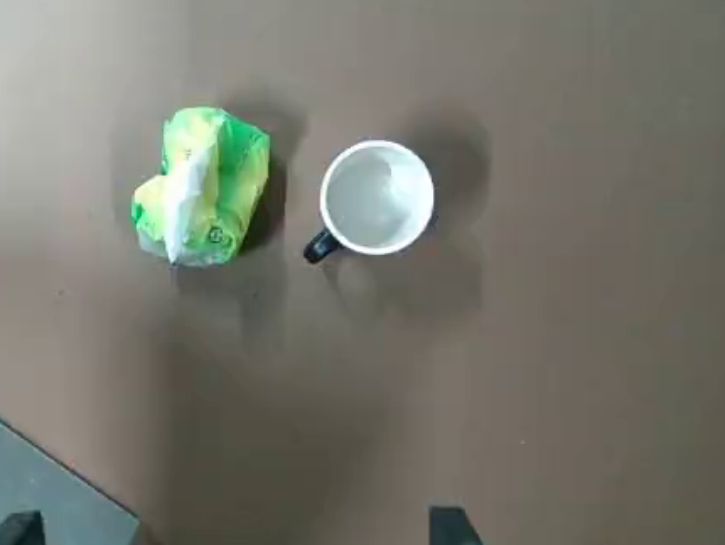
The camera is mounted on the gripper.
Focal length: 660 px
The distance from the camera to the yellow-green soft tissue packet located at (x=193, y=211) comes out to 55 cm.
To reach the yellow-green soft tissue packet located at (x=193, y=211), the hand has to go left.
From the wrist cam's viewpoint, getting the tool on the yellow-green soft tissue packet located at (x=193, y=211) means going up.
